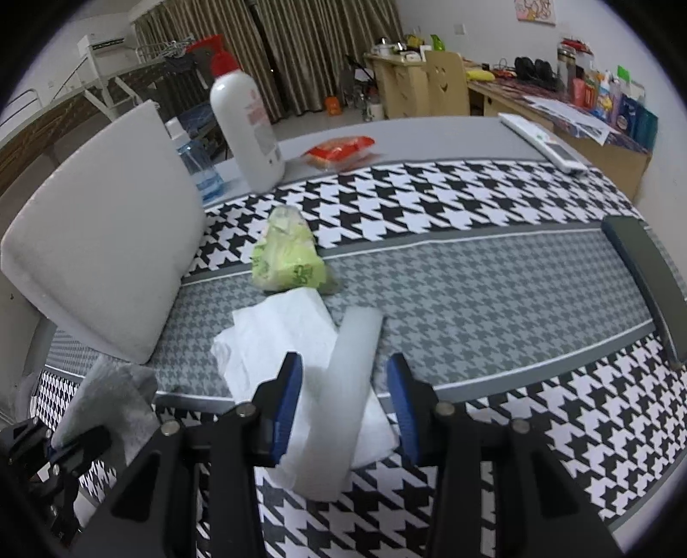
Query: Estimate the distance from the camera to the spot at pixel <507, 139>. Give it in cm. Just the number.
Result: 27.5
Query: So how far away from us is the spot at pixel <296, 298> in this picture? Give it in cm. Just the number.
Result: 16.0
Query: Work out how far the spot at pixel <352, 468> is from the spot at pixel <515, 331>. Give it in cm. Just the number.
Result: 11.9
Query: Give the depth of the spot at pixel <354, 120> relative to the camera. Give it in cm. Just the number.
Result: 240.5
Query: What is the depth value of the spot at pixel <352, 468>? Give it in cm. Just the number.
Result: 10.9
